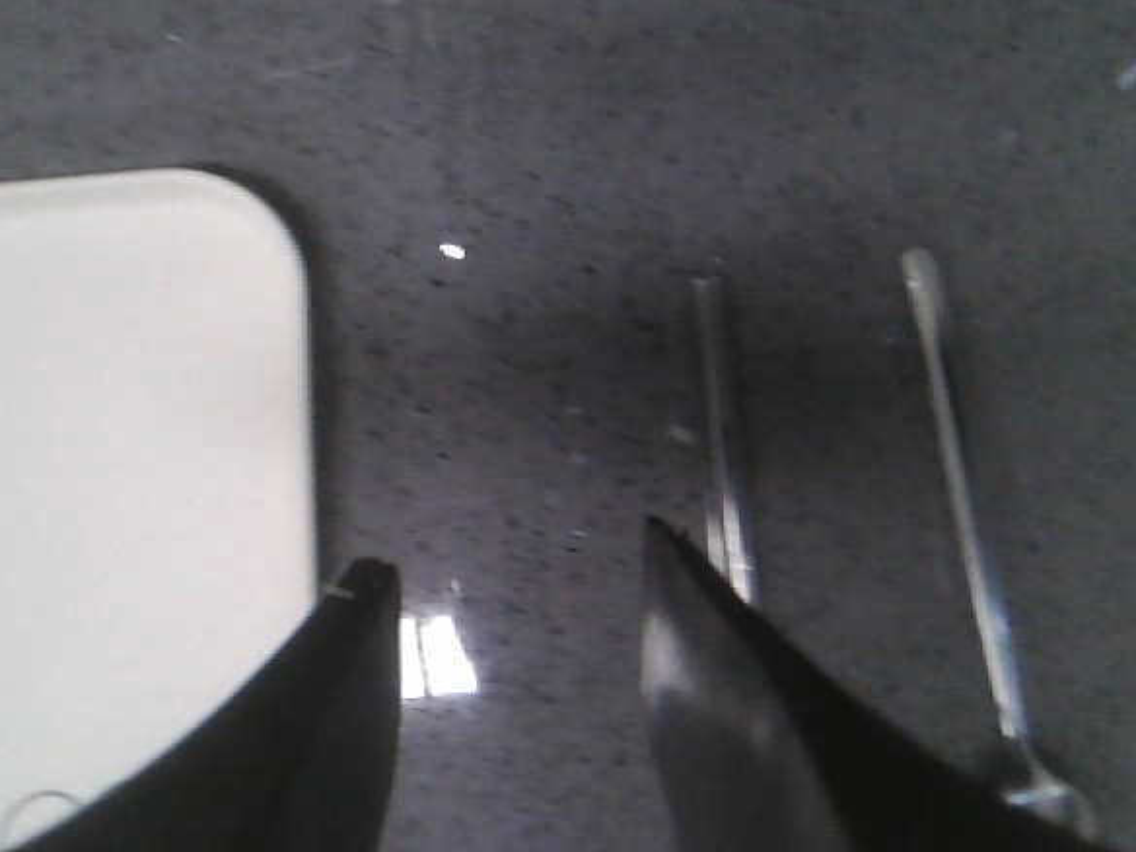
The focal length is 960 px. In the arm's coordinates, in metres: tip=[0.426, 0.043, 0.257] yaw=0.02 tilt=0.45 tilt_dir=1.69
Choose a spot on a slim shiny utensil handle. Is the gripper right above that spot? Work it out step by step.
Slim shiny utensil handle: at (923, 277)
Spot straight below the gripper: (552, 527)
Gap right in the image ≈ 0.099 m
Gap up in the image ≈ 0.065 m
Image right, in the arm's axes = (cos(yaw), sin(yaw)) = (cos(0.02), sin(0.02)) = (1.000, 0.020)
Image up, in the arm's axes = (-sin(yaw), cos(yaw)) = (-0.020, 1.000)
Move = gap right × image right + gap up × image up = 0.099 × (1.000, 0.020) + 0.065 × (-0.020, 1.000) = (0.098, 0.067) m
Target = tip + move = (0.426, 0.043) + (0.098, 0.067) = (0.524, 0.110) m
Distance to move = √(0.098² + 0.067²) = 0.119 m
Lined up (within 0.02 m)? 0.119 ≥ 0.02, so no
